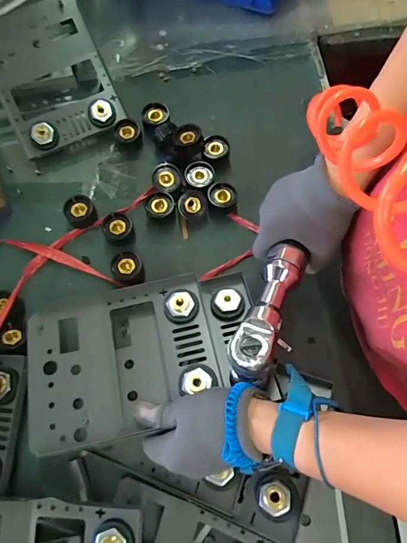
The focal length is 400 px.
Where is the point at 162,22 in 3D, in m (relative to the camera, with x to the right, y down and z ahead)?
(-0.065, -0.398, 0.630)

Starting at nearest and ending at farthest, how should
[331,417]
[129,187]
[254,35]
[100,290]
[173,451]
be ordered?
1. [331,417]
2. [173,451]
3. [100,290]
4. [129,187]
5. [254,35]

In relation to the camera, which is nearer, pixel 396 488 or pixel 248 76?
pixel 396 488

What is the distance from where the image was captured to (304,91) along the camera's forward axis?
0.581m

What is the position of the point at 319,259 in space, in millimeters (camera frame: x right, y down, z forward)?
(115, -12, 391)

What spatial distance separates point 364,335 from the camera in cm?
37.0

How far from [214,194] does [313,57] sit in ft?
0.961

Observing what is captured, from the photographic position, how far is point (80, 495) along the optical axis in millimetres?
411

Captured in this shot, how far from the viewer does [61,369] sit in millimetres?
400

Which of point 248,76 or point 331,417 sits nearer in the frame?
point 331,417

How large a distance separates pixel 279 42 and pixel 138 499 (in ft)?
2.130

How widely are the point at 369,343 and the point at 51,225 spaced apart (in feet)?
1.343

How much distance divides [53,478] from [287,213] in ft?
1.186

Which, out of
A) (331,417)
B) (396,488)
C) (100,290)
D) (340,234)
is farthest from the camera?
(100,290)

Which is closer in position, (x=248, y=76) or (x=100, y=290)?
(x=100, y=290)

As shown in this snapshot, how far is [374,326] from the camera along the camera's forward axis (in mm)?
342

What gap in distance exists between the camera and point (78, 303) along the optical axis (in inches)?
17.34

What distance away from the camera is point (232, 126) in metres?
0.563

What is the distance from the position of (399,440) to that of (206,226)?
327mm

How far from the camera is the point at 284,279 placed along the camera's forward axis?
0.368 meters

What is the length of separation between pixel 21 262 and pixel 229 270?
26.7 centimetres

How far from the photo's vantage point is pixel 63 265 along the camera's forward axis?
0.497 m

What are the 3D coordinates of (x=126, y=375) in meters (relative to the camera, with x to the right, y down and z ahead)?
(-0.080, 0.107, 0.407)
